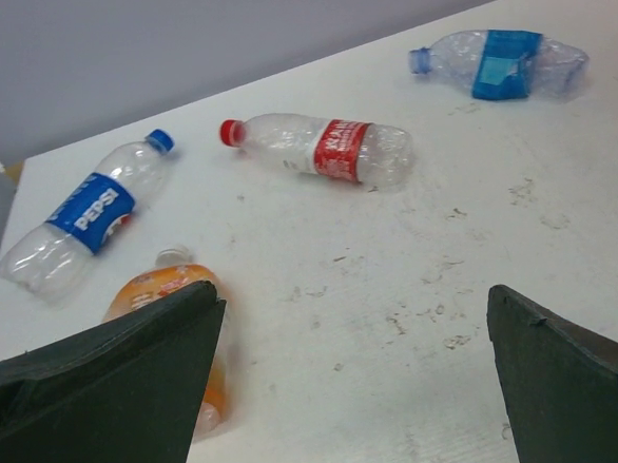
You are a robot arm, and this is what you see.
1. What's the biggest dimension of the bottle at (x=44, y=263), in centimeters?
22.8cm
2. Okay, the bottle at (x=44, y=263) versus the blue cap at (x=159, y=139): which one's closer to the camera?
The bottle
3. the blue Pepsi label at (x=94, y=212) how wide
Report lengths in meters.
0.073m
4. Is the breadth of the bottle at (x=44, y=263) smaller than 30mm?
No
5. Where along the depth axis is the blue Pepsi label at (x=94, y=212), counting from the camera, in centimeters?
48.8cm
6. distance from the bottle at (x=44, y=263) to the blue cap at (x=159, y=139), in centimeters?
19.0cm
